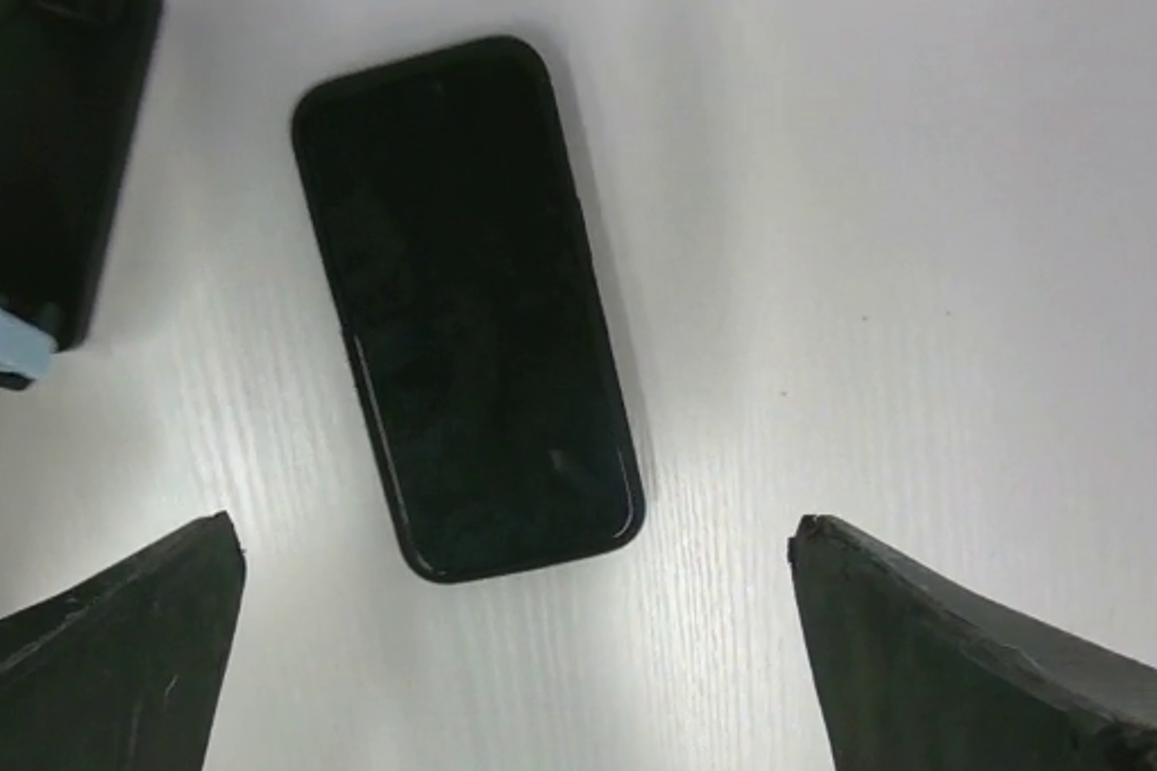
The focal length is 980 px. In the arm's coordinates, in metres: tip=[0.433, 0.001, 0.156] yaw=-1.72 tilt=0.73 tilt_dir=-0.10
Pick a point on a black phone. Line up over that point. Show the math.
Black phone: pixel (432, 153)
Spot straight below the gripper: (539, 407)
Error right in the image ≈ -0.030 m
Error up in the image ≈ 0.072 m
Image right, in the arm's axes = (cos(yaw), sin(yaw)) = (cos(-1.72), sin(-1.72)) = (-0.149, -0.989)
Image up, in the arm's axes = (-sin(yaw), cos(yaw)) = (0.989, -0.149)
Move = error right × image right + error up × image up = -0.030 × (-0.149, -0.989) + 0.072 × (0.989, -0.149) = (0.076, 0.019) m
Goal = tip + move = (0.433, 0.001) + (0.076, 0.019) = (0.509, 0.020) m
Distance to move = √(0.076² + 0.019²) = 0.078 m
Lined up before moving (within 0.02 m)? 0.078 ≥ 0.02, so no
